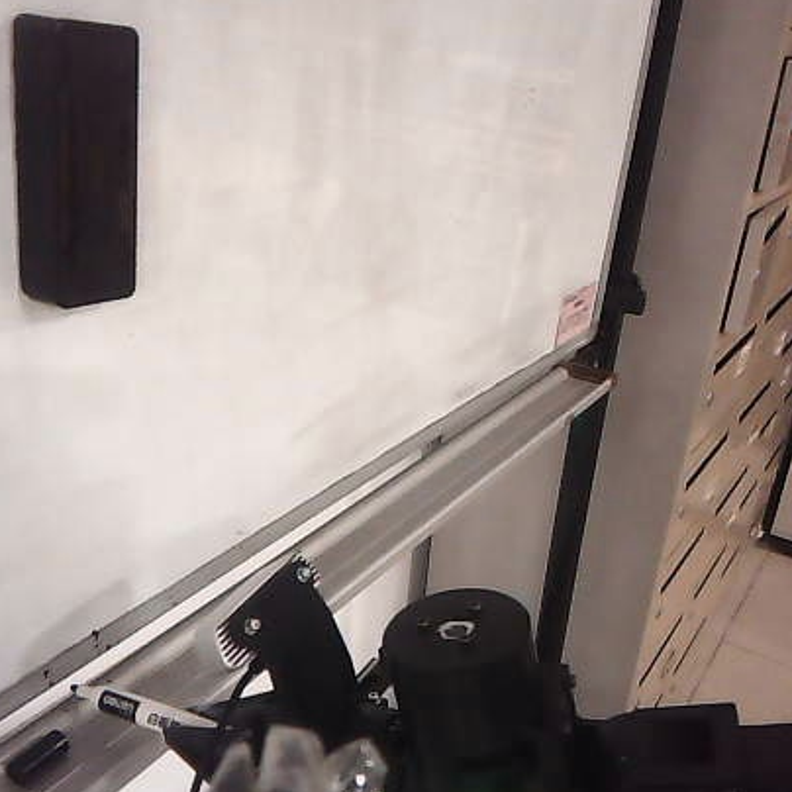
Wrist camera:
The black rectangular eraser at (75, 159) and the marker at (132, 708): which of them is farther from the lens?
The marker.

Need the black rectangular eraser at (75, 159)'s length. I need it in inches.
4.8 in.

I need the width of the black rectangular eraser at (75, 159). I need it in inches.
2.1 in.

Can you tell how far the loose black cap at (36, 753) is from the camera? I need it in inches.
19.5 in.

